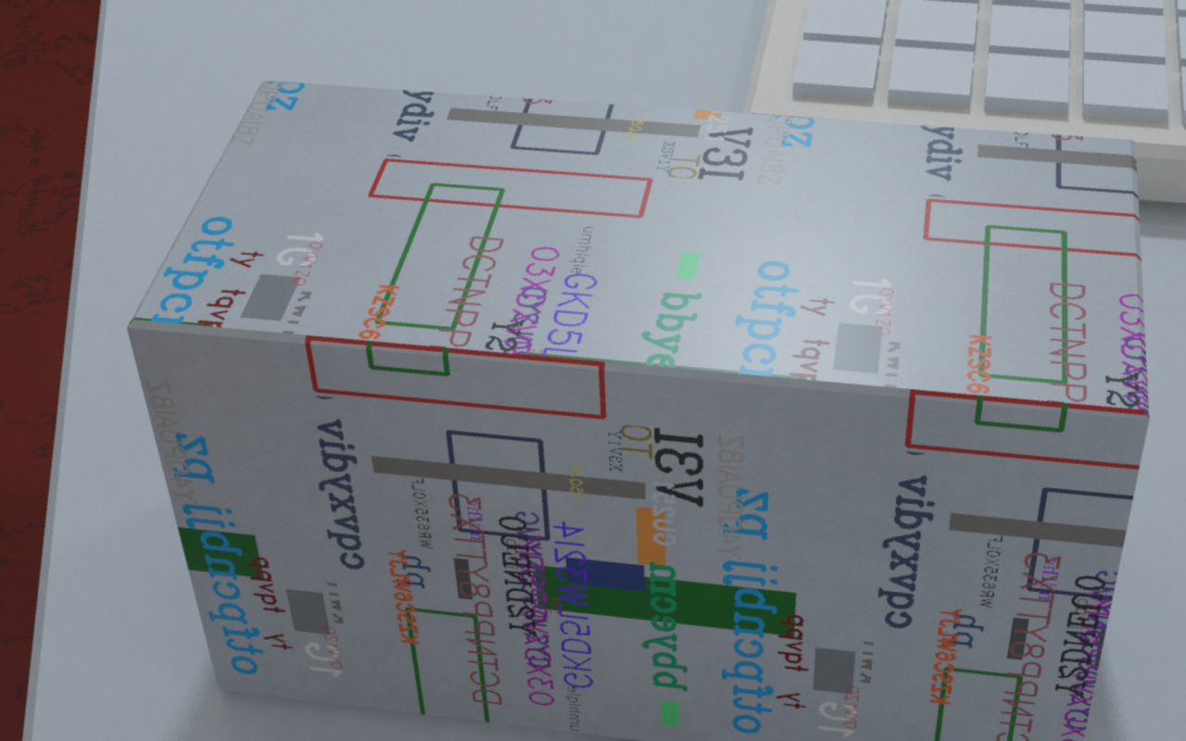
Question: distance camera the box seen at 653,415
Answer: 0.245 m from the camera.

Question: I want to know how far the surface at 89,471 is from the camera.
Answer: That's 0.338 m.

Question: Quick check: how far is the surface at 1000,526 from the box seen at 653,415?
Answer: That's roughly 0.046 m.

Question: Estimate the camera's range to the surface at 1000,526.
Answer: Somewhere near 0.247 m.

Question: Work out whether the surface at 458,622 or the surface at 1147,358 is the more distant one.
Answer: Looks like the surface at 1147,358.

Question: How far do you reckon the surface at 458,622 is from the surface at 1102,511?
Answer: 0.092 m or so.

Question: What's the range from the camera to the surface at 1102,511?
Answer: Close to 0.243 m.

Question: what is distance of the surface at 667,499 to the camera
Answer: Its depth is about 0.255 m.

